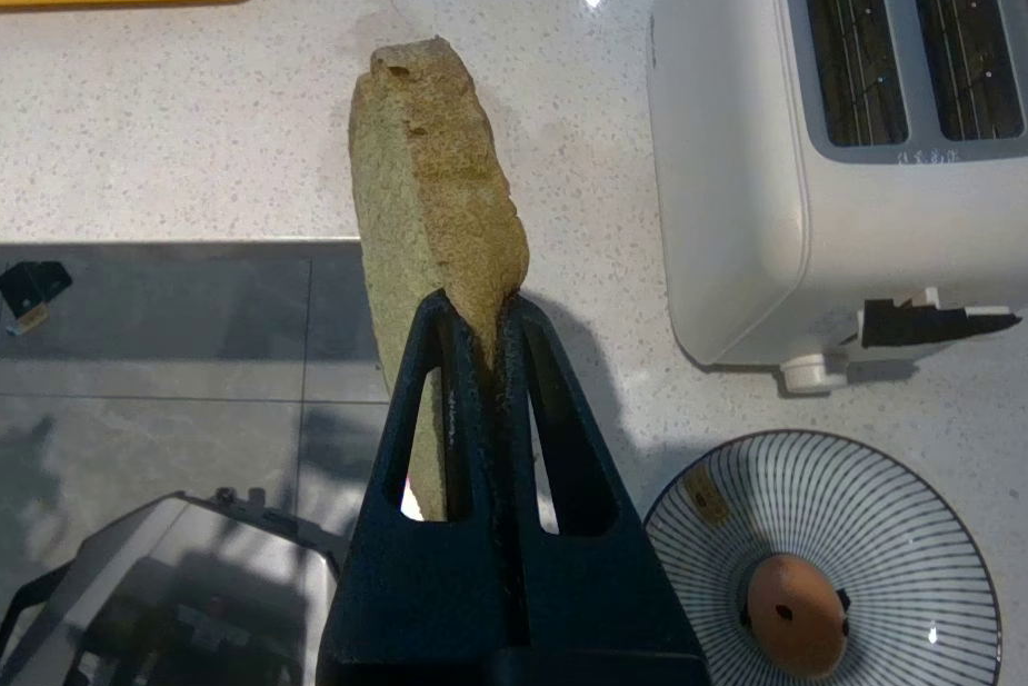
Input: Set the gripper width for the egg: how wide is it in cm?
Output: 4.4
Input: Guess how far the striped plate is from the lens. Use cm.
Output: 39.0
